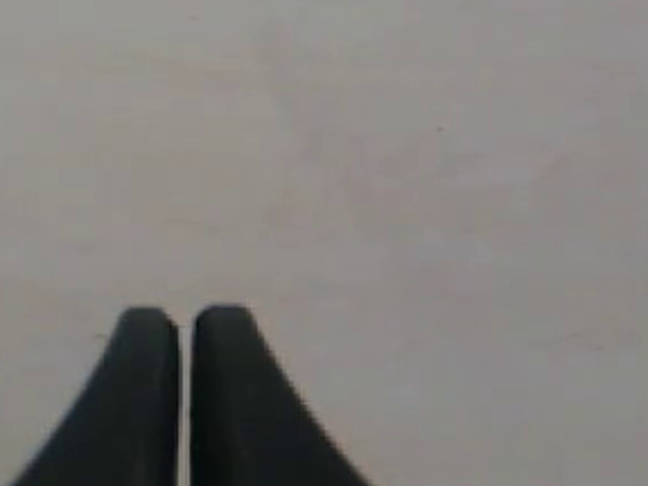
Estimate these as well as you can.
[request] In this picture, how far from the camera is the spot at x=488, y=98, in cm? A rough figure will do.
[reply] 48 centimeters
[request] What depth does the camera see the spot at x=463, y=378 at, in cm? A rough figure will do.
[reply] 36 centimeters
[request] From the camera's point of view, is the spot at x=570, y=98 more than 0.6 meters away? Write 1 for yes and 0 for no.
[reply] 0
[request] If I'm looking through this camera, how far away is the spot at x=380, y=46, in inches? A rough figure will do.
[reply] 20 inches
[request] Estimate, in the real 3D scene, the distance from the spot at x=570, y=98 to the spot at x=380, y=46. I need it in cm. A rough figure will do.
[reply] 8 centimeters
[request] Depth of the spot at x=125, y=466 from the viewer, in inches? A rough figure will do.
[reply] 3 inches
